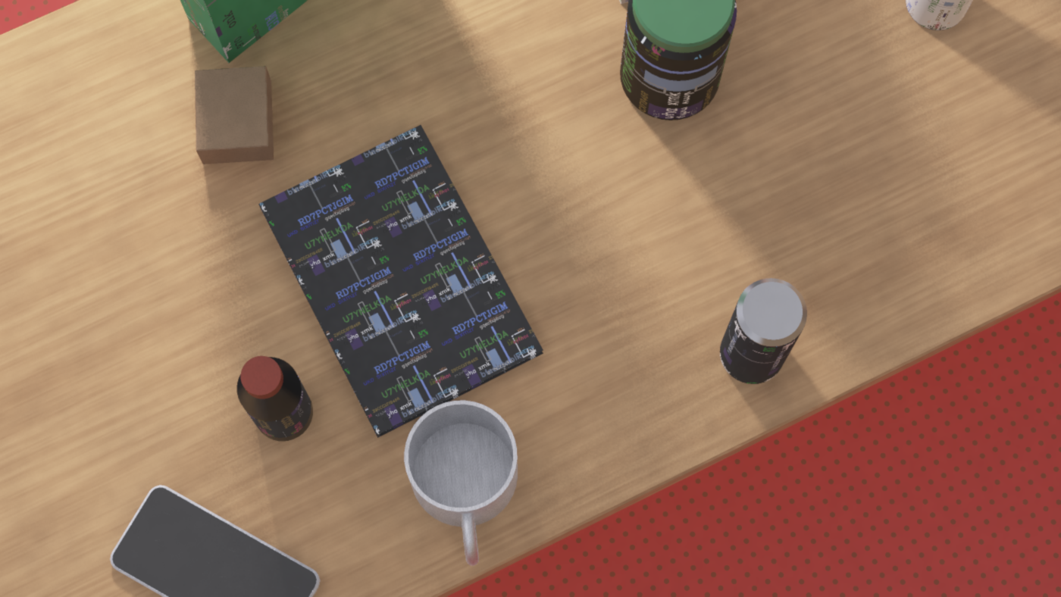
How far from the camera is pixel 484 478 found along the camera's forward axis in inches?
57.65

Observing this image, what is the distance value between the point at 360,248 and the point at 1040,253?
0.565 m

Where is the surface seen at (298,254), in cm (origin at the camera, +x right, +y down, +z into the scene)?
(-19.1, -3.7, 150.7)

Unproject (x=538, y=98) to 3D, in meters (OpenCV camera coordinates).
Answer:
(0.007, -0.170, 1.557)

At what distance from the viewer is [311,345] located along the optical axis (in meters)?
1.498

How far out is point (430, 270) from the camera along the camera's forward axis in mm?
1503

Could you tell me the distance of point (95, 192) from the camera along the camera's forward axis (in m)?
1.534

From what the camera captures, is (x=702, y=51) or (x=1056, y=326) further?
(x=1056, y=326)

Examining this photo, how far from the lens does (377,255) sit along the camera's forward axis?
150.7 centimetres

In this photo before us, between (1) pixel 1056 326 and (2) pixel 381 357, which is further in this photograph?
(1) pixel 1056 326

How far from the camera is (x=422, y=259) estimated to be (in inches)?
59.28

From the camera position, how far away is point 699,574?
2057 mm

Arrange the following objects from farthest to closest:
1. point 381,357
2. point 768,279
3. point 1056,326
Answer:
point 1056,326
point 381,357
point 768,279

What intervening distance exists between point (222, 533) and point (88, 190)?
0.317 metres

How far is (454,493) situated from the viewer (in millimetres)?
1461

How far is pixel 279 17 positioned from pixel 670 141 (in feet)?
1.151

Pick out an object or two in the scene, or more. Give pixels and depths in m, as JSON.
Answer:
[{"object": "box", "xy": [233, 115], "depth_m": 1.516}, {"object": "mug", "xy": [462, 467], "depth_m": 1.467}]

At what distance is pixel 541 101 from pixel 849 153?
0.264 m
